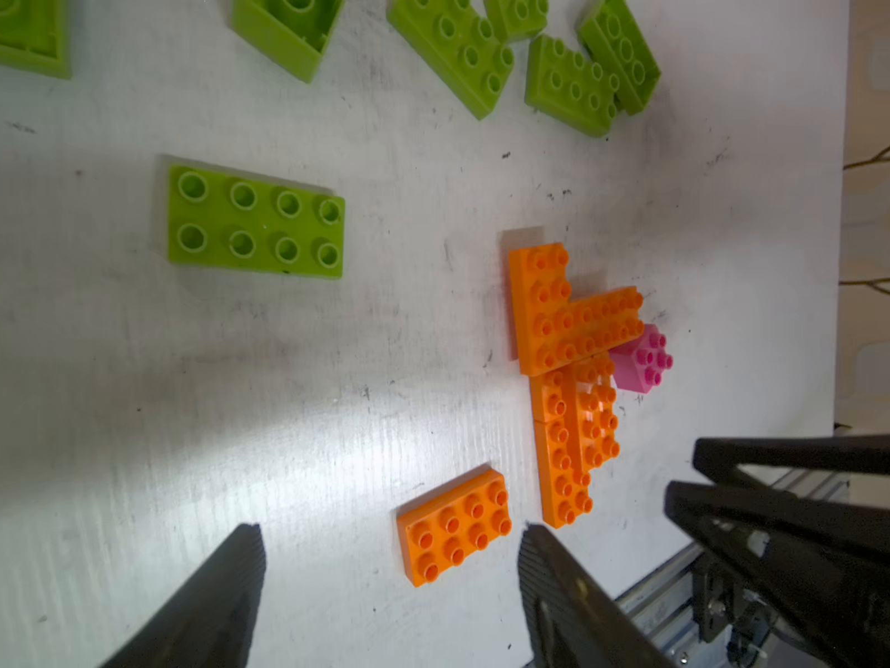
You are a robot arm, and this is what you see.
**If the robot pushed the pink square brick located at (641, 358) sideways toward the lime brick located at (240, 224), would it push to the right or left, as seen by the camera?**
left

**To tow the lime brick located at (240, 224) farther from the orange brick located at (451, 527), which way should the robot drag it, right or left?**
left

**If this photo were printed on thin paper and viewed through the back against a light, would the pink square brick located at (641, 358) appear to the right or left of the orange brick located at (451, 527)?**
left

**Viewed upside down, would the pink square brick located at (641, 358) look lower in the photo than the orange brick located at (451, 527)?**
yes

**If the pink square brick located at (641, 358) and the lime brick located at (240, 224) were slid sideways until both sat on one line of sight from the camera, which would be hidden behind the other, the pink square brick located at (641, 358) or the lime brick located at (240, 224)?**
the pink square brick

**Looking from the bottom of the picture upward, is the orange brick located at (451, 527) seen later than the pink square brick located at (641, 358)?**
no

